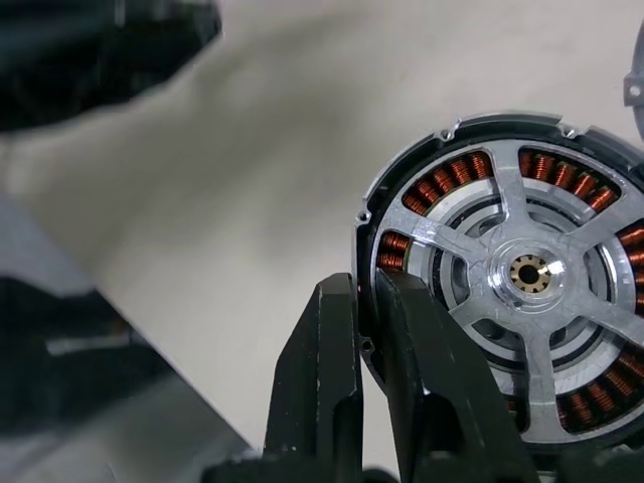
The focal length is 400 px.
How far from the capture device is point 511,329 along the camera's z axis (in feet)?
0.29

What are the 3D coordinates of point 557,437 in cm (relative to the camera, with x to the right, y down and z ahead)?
(5.0, 4.1, 8.1)

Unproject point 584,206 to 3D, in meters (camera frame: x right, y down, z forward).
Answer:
(0.063, -0.008, 0.093)

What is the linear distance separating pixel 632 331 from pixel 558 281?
1.7 cm

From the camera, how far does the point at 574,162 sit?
9.5 centimetres

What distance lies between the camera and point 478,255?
3.61 inches

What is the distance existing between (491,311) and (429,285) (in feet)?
0.05

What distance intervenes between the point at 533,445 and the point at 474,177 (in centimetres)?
6.1

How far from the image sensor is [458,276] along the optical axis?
97 mm

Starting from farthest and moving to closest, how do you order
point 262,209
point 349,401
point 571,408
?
point 262,209 → point 571,408 → point 349,401

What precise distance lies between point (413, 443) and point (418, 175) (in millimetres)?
60

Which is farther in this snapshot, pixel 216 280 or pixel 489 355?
pixel 216 280

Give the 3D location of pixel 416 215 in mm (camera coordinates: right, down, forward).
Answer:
(24, -6, 97)

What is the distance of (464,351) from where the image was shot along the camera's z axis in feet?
0.22

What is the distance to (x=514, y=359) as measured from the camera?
9.0 cm

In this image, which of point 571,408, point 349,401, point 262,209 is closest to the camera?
point 349,401

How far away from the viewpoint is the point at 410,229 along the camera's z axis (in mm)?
96

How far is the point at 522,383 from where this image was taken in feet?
0.29

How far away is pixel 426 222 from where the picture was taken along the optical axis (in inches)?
3.80

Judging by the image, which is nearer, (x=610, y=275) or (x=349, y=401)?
(x=349, y=401)

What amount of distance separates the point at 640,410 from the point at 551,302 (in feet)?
0.09

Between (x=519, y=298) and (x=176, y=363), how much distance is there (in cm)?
13.5
